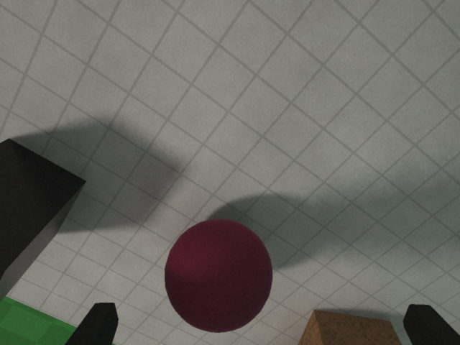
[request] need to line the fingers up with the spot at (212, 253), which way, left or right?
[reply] left
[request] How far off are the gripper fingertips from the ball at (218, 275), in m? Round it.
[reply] about 0.02 m
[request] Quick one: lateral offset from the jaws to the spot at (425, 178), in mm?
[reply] right: 70 mm
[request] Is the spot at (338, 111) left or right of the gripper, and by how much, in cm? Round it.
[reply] right: 3 cm
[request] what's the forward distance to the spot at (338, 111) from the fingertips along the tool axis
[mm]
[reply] about 38 mm
